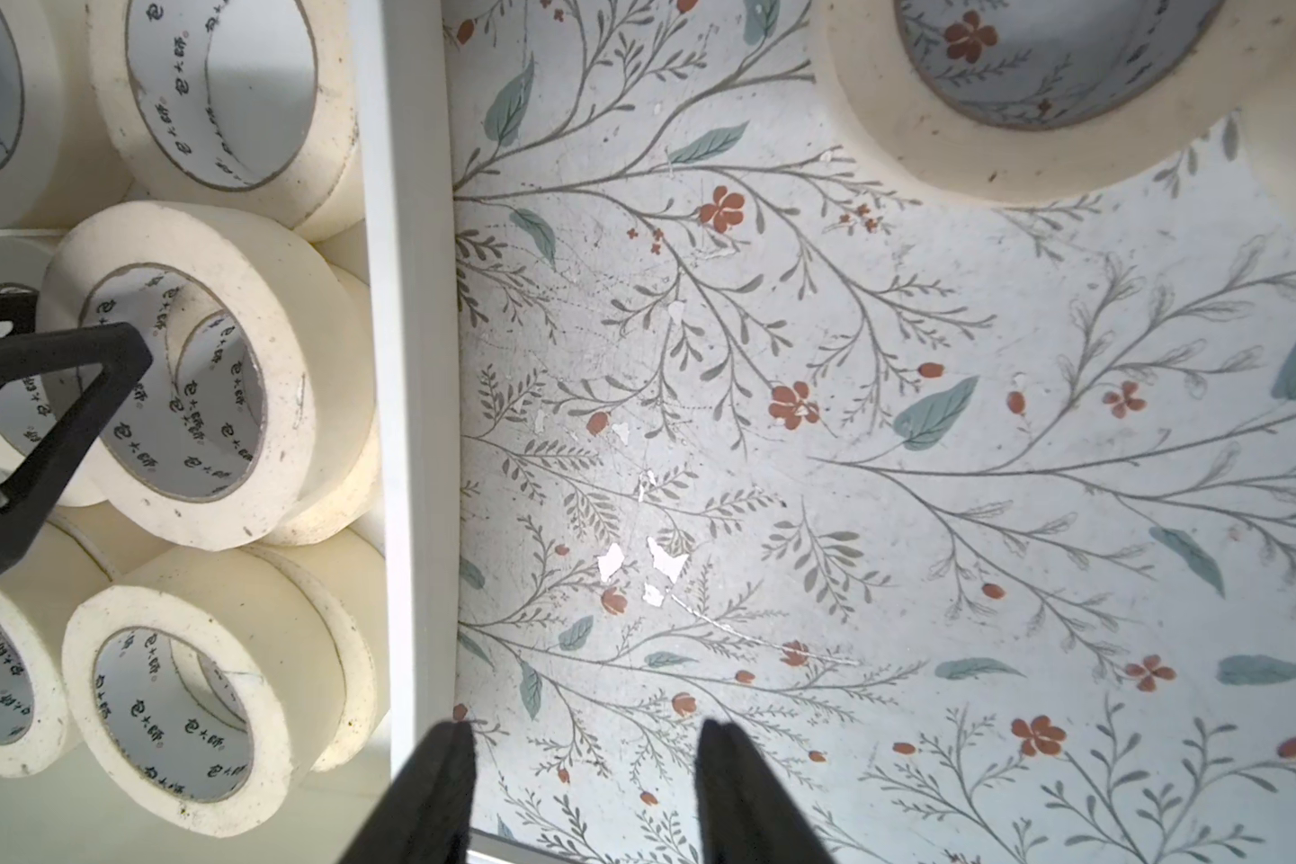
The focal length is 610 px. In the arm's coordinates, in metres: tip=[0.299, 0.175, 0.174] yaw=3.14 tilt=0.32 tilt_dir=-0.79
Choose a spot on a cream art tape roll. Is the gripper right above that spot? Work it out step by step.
Cream art tape roll: at (1040, 29)
Going straight down, the gripper lands at: (689, 446)
Gap right in the picture: about 0.106 m
Gap up in the picture: about 0.138 m
Picture right, in the arm's axes = (cos(yaw), sin(yaw)) = (cos(3.14), sin(3.14)) = (-1.000, 0.002)
Picture up, in the arm's axes = (-sin(yaw), cos(yaw)) = (-0.002, -1.000)
Move = gap right * picture right + gap up * picture up = 0.106 * (-1.000, 0.002) + 0.138 * (-0.002, -1.000) = (-0.106, -0.138) m
Target = tip + move = (0.299, 0.175) + (-0.106, -0.138) = (0.193, 0.037) m
Distance to move = sqrt((-0.106)^2 + (-0.138)^2) = 0.174 m
Lined up (within 0.02 m)? 0.174 >= 0.02, so no
